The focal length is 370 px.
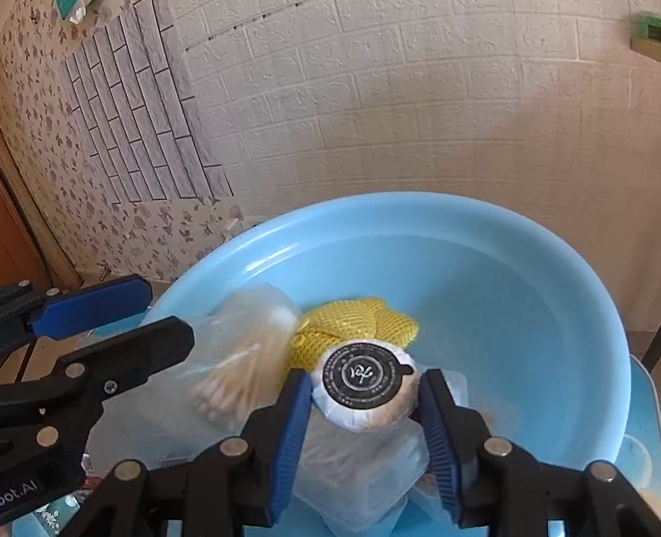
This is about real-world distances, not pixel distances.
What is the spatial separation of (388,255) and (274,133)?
1.920ft

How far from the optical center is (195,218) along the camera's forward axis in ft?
3.43

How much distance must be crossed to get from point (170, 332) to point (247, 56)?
70.1cm

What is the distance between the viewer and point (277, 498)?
0.07 metres

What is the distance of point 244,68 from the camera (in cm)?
66.3

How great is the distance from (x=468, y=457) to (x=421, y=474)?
50 mm

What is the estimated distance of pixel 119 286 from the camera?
0.486 feet

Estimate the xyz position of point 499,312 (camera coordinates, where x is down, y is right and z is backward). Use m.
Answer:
(0.027, 0.103, -0.203)

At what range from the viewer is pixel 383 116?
2.051 feet

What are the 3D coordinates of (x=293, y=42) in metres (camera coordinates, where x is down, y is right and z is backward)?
(-0.427, -0.080, -0.592)

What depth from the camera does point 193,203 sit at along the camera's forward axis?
100.5 cm

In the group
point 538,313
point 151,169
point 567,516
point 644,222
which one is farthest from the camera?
point 151,169

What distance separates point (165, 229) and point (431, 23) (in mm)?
1017

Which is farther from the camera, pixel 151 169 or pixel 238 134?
pixel 151 169

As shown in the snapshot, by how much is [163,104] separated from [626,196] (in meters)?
1.07

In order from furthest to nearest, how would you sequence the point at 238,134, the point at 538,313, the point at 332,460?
1. the point at 238,134
2. the point at 538,313
3. the point at 332,460

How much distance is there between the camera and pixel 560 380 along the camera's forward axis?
13.4cm

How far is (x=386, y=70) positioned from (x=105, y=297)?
58.7 cm

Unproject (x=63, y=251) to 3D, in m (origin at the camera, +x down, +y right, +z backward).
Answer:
(-0.122, -1.629, -1.762)

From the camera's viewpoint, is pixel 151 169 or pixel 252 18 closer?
pixel 252 18

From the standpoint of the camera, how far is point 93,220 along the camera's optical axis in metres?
1.36

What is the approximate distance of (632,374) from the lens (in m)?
0.18

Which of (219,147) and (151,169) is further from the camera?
(151,169)
